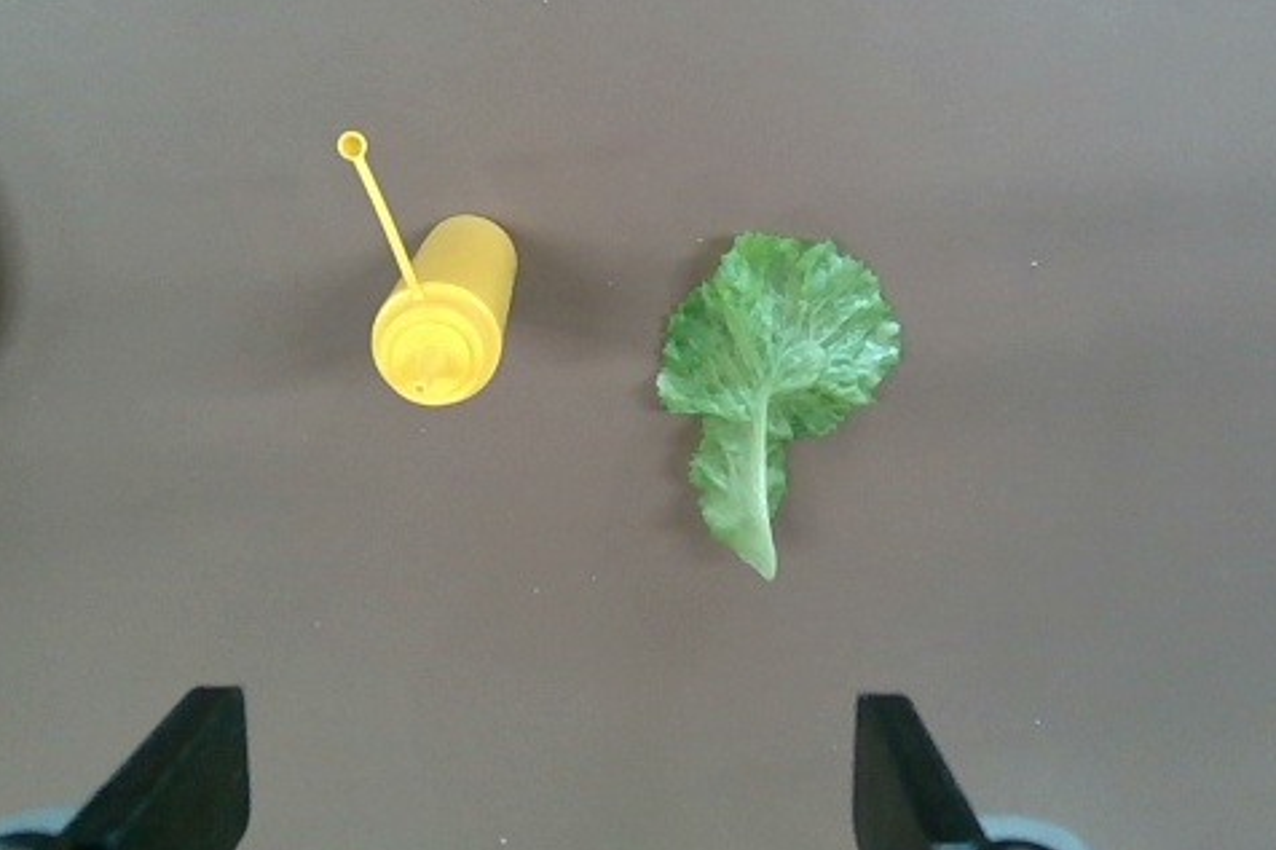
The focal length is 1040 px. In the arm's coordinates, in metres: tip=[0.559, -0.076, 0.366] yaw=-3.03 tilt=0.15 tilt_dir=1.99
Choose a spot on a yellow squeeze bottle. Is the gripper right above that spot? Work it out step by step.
Yellow squeeze bottle: pixel (440, 323)
Spot straight below the gripper: (564, 269)
Gap right in the picture ~ -0.042 m
Gap up in the picture ~ 0.012 m (measured in the arm's xy plane; from this camera angle, the point appears below the landing spot)
Picture right, in the arm's axes = (cos(yaw), sin(yaw)) = (cos(-3.03), sin(-3.03)) = (-0.994, -0.111)
Picture up, in the arm's axes = (-sin(yaw), cos(yaw)) = (0.111, -0.994)
Move = gap right * picture right + gap up * picture up = -0.042 * (-0.994, -0.111) + 0.012 * (0.111, -0.994) = (0.043, -0.007) m
Target = tip + move = (0.559, -0.076) + (0.043, -0.007) = (0.602, -0.083) m
Length of the move = sqrt(0.043**2 + (-0.007)**2) = 0.044 m
Lined up (within 0.02 m)? 0.044 >= 0.02, so no
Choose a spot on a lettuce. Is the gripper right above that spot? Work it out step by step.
Lettuce: pixel (786, 341)
Spot straight below the gripper: (564, 269)
Gap right in the picture ~ 0.109 m
Gap up in the picture ~ -0.034 m
Picture right, in the arm's axes = (cos(yaw), sin(yaw)) = (cos(-3.03), sin(-3.03)) = (-0.994, -0.111)
Picture up, in the arm's axes = (-sin(yaw), cos(yaw)) = (0.111, -0.994)
Move = gap right * picture right + gap up * picture up = 0.109 * (-0.994, -0.111) + (-0.034) * (0.111, -0.994) = (-0.112, 0.022) m
Target = tip + move = (0.559, -0.076) + (-0.112, 0.022) = (0.447, -0.054) m
Length of the move = sqrt((-0.112)**2 + 0.022**2) = 0.114 m
Lined up (within 0.02 m)? 0.114 >= 0.02, so no
